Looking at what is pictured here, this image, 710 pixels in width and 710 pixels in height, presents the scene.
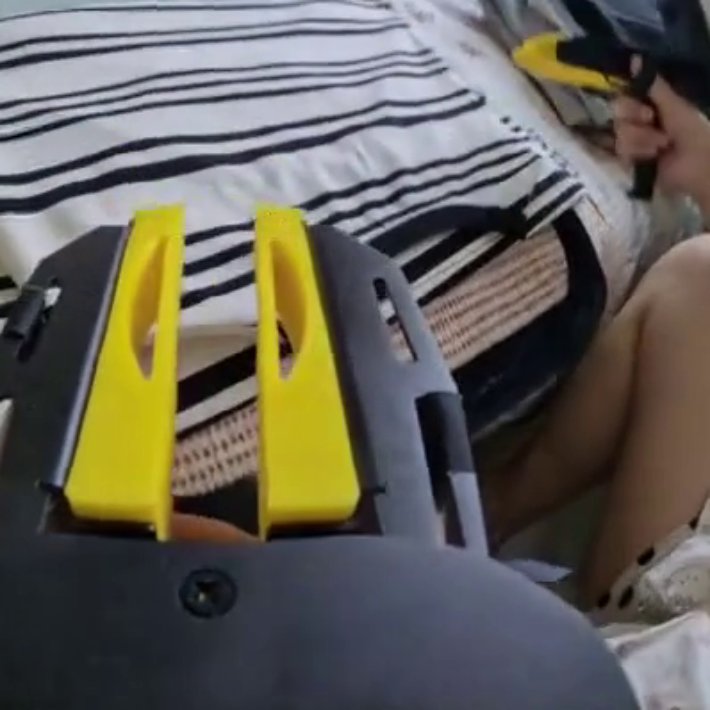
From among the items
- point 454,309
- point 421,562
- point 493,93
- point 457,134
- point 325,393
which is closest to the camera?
point 421,562

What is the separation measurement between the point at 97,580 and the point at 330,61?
49.6 cm

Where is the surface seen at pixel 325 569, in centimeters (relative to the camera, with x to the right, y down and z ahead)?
(-0.2, 2.6, 5.9)

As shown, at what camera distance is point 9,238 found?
0.710ft

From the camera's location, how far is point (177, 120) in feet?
1.03

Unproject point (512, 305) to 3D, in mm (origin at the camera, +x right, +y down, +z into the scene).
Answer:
(132, -35, 419)

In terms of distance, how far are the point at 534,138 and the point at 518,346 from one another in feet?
1.06

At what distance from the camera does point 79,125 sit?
0.898ft

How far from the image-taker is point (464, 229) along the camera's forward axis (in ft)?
1.26

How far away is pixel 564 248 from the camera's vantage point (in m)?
0.49

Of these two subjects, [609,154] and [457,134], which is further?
[609,154]

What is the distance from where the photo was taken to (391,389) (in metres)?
0.09

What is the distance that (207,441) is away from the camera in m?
0.25

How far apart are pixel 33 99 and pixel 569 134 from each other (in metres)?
0.68

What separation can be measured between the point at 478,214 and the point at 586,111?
42.8 cm

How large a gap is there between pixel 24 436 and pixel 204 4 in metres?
0.52

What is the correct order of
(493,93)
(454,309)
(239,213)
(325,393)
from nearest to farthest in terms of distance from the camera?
(325,393) < (239,213) < (454,309) < (493,93)

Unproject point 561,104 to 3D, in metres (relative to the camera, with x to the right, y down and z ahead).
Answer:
(0.327, -0.342, 0.667)

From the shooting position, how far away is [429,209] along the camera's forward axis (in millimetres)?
374

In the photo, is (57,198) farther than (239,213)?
No

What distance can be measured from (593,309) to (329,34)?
1.305ft

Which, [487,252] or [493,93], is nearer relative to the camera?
[487,252]

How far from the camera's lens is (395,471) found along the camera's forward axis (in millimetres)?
76
